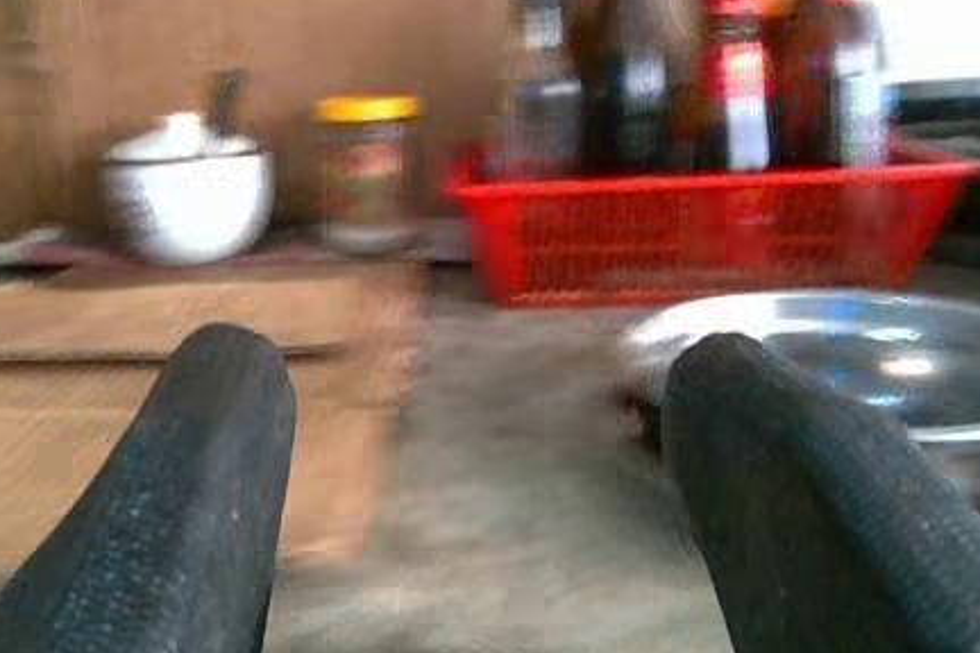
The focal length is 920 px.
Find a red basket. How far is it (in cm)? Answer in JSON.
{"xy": [634, 239], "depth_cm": 55.5}
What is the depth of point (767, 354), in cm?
9.1
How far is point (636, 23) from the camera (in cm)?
57.5
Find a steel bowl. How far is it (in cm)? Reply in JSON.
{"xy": [972, 375], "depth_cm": 35.4}
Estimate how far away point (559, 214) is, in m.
0.549
